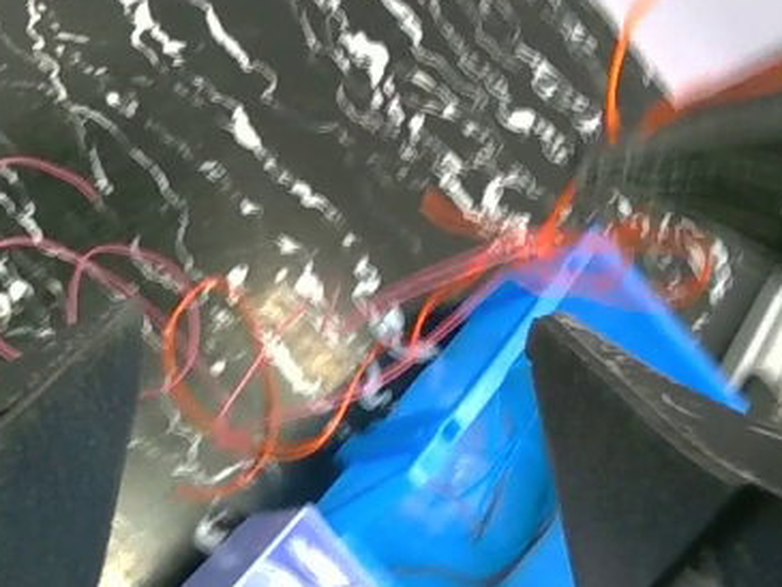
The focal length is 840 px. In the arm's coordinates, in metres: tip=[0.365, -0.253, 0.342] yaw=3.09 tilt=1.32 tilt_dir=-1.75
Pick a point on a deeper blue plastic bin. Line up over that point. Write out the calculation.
Deeper blue plastic bin: at (442, 500)
Spot straight below the gripper: (34, 495)
Error right in the image ≈ 0.241 m
Error up in the image ≈ 0.012 m
Image right, in the arm's axes = (cos(yaw), sin(yaw)) = (cos(3.09), sin(3.09)) = (-0.999, 0.052)
Image up, in the arm's axes = (-sin(yaw), cos(yaw)) = (-0.052, -0.999)
Move = error right × image right + error up × image up = 0.241 × (-0.999, 0.052) + 0.012 × (-0.052, -0.999) = (-0.241, 0.001) m
Target = tip + move = (0.365, -0.253) + (-0.241, 0.001) = (0.124, -0.252) m
Distance to move = √((-0.241)² + 0.001²) = 0.241 m
Lined up to begin with (within 0.02 m)? 0.241 ≥ 0.02, so no
